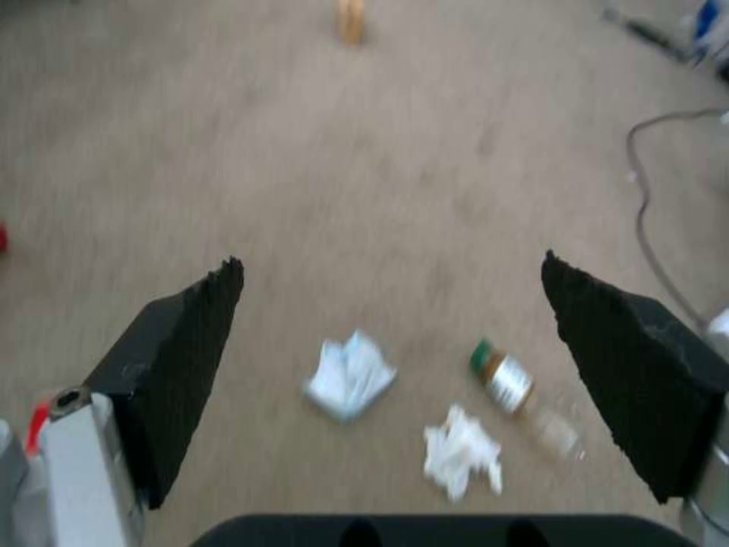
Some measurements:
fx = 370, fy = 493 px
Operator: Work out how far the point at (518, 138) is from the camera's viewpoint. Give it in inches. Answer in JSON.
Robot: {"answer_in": 38.9}
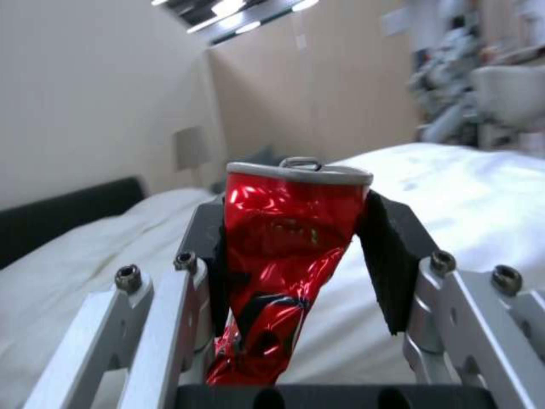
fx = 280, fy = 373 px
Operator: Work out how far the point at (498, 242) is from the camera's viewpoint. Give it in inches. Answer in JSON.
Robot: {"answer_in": 18.2}
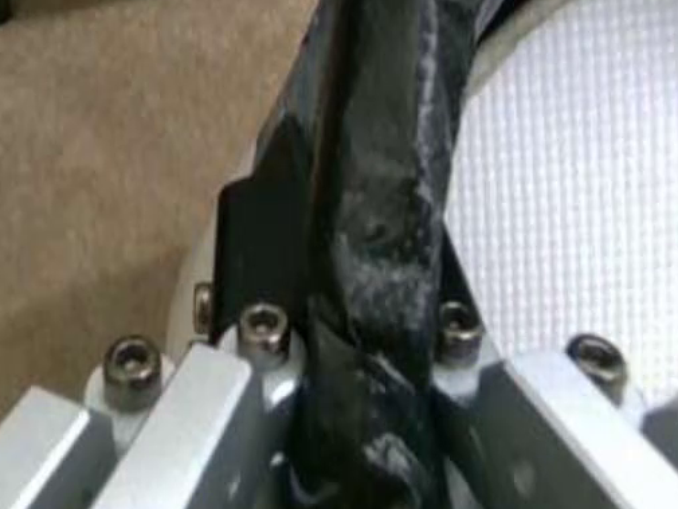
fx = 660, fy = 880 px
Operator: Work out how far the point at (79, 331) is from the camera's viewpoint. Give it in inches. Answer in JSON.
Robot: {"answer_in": 16.1}
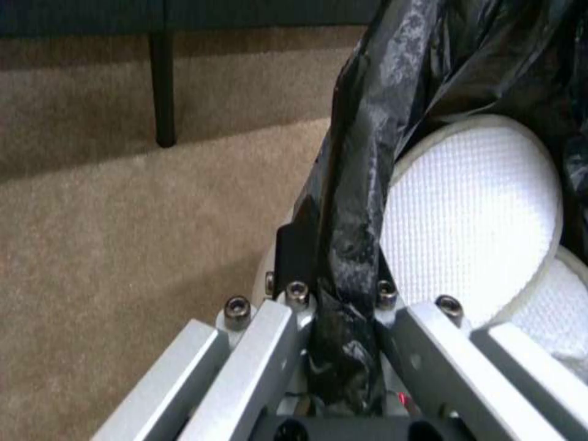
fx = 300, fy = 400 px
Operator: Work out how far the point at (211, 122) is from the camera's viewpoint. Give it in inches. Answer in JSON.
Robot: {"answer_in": 19.2}
